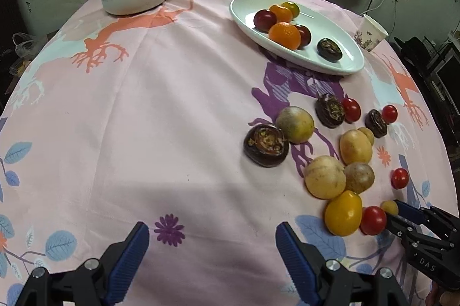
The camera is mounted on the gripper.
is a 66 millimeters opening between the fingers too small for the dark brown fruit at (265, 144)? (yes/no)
no
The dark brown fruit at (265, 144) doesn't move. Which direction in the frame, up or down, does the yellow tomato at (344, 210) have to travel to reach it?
up
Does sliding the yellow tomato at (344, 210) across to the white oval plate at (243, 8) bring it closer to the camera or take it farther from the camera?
farther
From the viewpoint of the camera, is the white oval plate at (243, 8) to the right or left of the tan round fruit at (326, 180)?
left
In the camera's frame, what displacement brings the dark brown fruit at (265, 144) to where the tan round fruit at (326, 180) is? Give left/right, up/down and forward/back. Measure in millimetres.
52 millimeters to the right; 32 millimeters down; 20 millimeters back
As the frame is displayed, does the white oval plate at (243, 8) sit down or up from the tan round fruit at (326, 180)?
up
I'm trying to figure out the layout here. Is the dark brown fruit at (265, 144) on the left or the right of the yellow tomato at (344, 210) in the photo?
left
